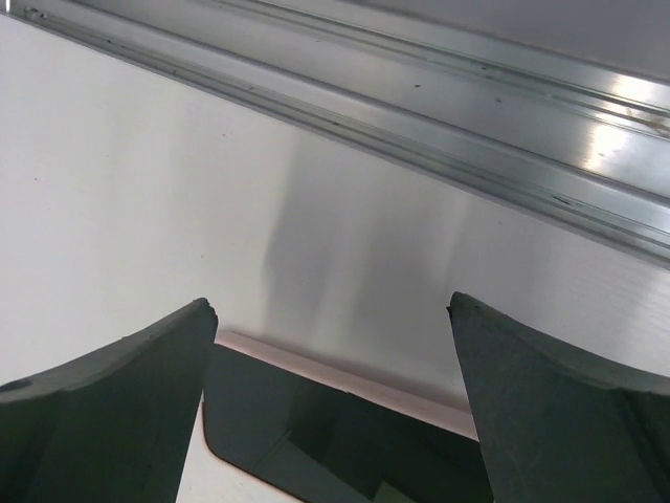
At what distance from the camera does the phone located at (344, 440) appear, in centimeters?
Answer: 18.0 centimeters
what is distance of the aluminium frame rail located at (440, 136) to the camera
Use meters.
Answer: 0.153 meters
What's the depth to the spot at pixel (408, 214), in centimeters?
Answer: 15.5 centimeters
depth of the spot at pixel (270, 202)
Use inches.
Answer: 7.1 inches
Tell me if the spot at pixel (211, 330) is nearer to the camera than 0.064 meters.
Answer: No
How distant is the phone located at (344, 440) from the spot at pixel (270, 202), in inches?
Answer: 4.3 inches
